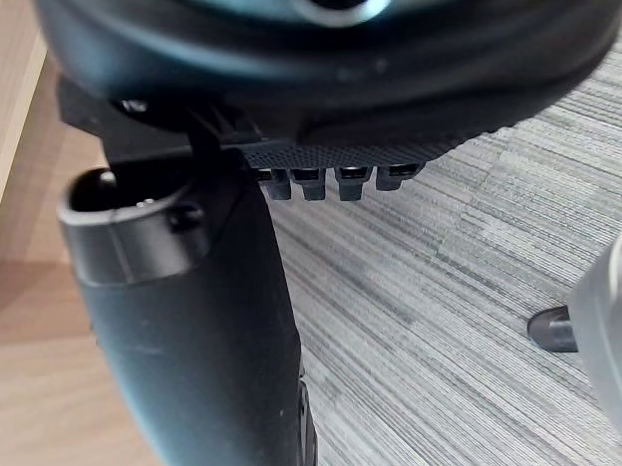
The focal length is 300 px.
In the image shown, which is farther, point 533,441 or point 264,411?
point 533,441

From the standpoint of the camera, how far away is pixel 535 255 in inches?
20.35

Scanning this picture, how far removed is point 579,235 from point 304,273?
545mm

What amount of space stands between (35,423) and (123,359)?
2.868ft

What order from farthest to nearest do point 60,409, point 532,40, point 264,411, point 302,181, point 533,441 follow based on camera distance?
point 60,409
point 533,441
point 302,181
point 264,411
point 532,40

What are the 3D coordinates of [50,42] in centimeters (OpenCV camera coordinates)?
(-3.9, -2.9, 4.5)

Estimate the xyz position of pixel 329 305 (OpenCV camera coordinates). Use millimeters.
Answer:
(45, 173, 716)

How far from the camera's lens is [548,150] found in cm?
52.4

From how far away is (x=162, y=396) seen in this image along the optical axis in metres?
0.054

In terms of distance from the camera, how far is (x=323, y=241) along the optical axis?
0.744 m

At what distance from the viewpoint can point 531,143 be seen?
0.539 m

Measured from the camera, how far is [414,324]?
2.004ft

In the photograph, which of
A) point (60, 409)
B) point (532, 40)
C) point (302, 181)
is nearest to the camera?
point (532, 40)

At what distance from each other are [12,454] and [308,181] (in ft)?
2.787

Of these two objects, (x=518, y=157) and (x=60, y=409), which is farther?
(x=60, y=409)

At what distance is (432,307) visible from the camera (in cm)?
59.6

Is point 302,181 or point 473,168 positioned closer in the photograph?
point 302,181

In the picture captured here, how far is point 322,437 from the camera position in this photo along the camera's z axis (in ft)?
2.256

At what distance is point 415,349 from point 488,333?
140 millimetres

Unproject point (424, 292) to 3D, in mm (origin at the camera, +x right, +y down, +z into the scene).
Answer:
(231, 121, 608)

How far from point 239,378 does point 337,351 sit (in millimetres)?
687

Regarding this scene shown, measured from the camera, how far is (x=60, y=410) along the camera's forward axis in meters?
0.668

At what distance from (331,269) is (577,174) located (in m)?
0.497
